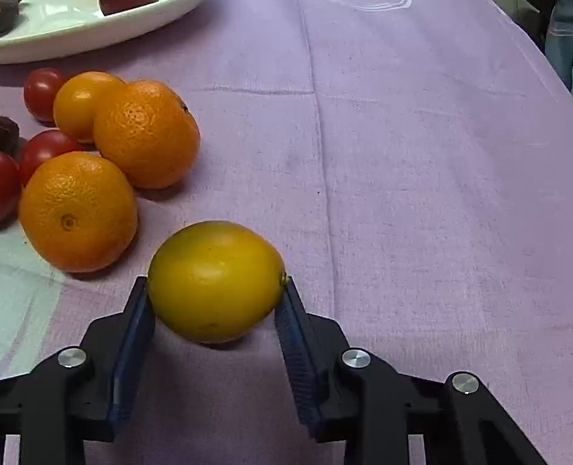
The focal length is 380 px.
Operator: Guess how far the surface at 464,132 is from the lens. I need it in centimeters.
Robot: Approximately 21 centimeters.
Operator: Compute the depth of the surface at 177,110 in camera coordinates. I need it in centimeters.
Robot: Approximately 13 centimeters.
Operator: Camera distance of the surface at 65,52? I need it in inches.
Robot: Approximately 7 inches.
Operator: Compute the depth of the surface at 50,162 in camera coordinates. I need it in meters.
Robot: Approximately 0.11 meters.
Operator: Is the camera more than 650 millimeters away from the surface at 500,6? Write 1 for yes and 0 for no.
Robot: 1
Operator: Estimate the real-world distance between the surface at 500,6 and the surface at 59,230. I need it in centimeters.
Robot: Approximately 137 centimeters.
